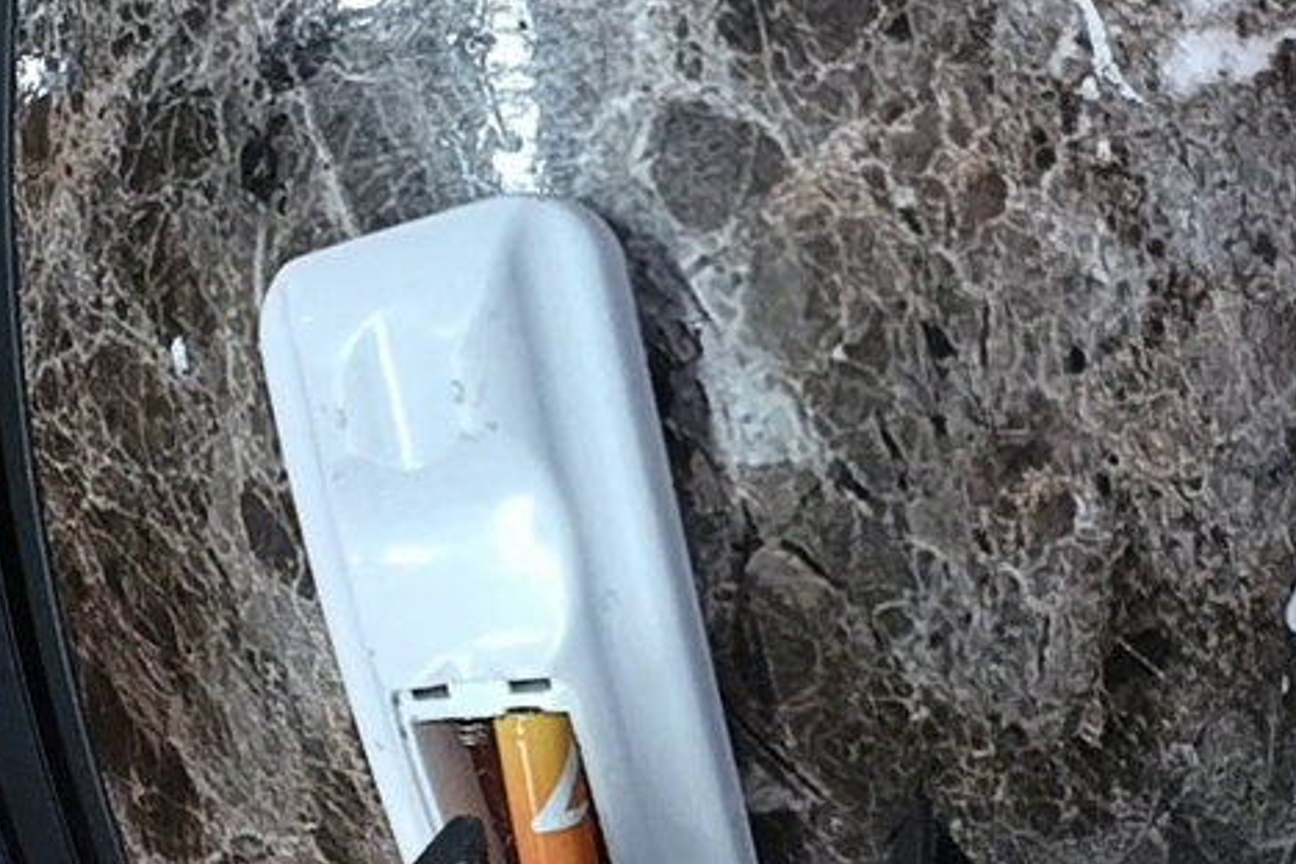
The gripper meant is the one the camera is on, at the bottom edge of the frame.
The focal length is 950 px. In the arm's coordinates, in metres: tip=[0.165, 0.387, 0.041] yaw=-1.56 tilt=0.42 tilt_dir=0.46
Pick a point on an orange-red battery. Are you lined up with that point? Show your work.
Orange-red battery: pixel (535, 743)
Spot straight below the gripper: (708, 806)
Error right in the image ≈ -0.021 m
Error up in the image ≈ 0.008 m
Image right, in the arm's axes = (cos(yaw), sin(yaw)) = (cos(-1.56), sin(-1.56)) = (0.011, -1.000)
Image up, in the arm's axes = (-sin(yaw), cos(yaw)) = (1.000, 0.011)
Move = error right × image right + error up × image up = -0.021 × (0.011, -1.000) + 0.008 × (1.000, 0.011) = (0.008, 0.021) m
Target = tip + move = (0.165, 0.387) + (0.008, 0.021) = (0.173, 0.408) m
Length of the move = √(0.008² + 0.021²) = 0.022 m
Lined up (within 0.02 m)? 0.022 ≥ 0.02, so no
